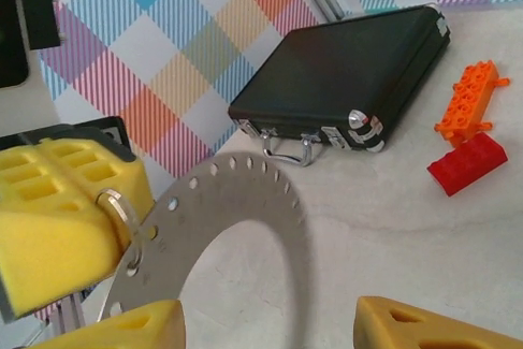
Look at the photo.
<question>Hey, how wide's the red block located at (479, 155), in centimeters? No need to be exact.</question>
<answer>That'd be about 3 cm.</answer>
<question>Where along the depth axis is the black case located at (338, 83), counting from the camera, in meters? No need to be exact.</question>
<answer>Roughly 0.54 m from the viewpoint.</answer>
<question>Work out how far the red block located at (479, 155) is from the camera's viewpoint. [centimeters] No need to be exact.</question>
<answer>The camera is 39 cm from the red block located at (479, 155).</answer>
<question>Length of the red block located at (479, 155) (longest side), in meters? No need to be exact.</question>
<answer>Around 0.06 m long.</answer>
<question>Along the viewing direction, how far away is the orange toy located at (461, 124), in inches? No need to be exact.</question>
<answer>Approximately 17 in.</answer>
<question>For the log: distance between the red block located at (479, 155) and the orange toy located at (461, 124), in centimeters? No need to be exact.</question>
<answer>I'd say 5 cm.</answer>
